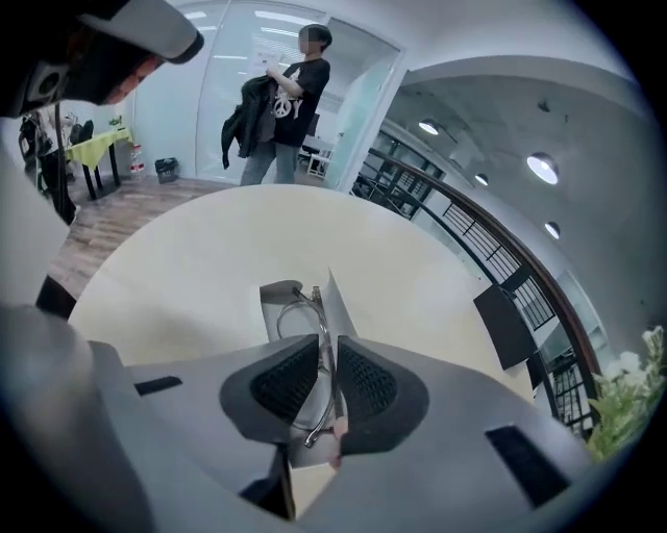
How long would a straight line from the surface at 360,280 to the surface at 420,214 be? 7.429 m
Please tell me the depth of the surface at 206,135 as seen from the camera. 1.304 m
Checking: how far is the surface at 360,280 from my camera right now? 0.239 m
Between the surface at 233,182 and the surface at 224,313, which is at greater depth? the surface at 233,182
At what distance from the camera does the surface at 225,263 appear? 0.173 m
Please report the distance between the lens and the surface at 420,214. 6.215 m
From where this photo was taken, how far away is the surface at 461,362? 0.185 m
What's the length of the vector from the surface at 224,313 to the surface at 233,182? 2.361 m
